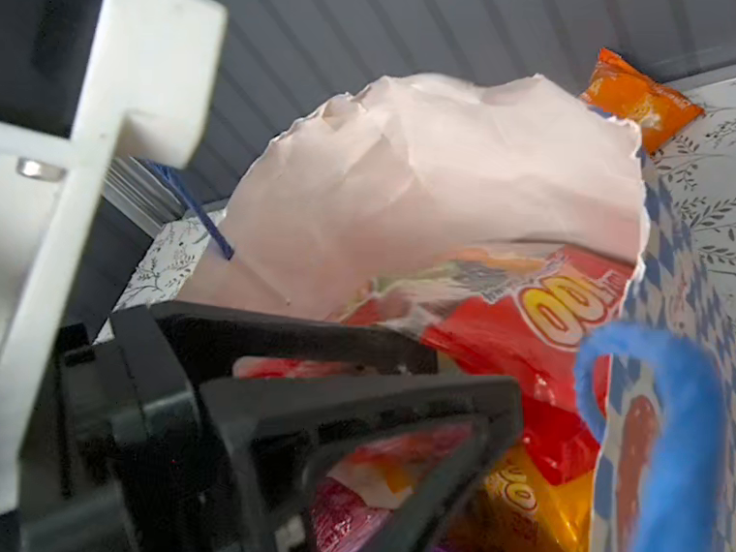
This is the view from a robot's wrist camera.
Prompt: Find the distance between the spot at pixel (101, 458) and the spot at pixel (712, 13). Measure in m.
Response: Approx. 0.603m

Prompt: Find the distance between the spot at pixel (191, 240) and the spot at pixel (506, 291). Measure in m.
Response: Approx. 0.734m

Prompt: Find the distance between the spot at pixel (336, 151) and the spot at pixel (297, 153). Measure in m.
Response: Approx. 0.017m

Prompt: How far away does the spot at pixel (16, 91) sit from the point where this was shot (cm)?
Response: Approx. 12.2cm

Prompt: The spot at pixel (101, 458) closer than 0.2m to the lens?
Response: Yep

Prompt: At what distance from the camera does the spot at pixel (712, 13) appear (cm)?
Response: Approx. 54.0cm

